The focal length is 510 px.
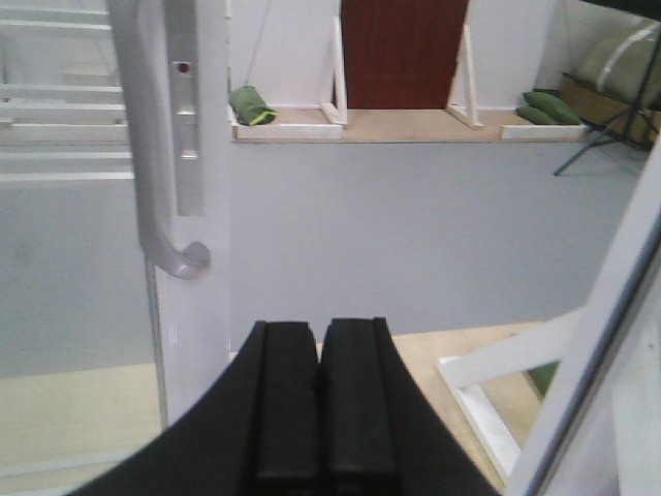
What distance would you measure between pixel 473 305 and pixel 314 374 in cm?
171.5

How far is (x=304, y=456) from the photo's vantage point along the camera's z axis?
7.8 centimetres

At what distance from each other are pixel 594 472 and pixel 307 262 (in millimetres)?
1089

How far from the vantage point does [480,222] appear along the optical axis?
220.5 cm

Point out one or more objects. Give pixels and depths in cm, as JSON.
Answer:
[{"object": "handle", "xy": [139, 155], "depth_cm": 42.9}]

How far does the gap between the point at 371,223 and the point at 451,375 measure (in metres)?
0.862

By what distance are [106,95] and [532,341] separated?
0.954 meters

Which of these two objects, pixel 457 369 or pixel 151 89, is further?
pixel 457 369

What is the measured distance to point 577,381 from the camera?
2.870 feet

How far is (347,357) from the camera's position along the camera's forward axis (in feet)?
0.324

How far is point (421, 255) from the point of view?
1.948 metres

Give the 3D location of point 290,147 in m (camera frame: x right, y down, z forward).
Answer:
(-0.168, -0.431, 2.730)

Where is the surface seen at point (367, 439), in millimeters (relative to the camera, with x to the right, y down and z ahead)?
(7, 33, 79)

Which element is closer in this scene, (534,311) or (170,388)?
(170,388)

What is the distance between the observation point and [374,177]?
2503 millimetres

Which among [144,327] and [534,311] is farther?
[534,311]

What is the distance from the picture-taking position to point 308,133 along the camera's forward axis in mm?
2830

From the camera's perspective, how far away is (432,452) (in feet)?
0.248
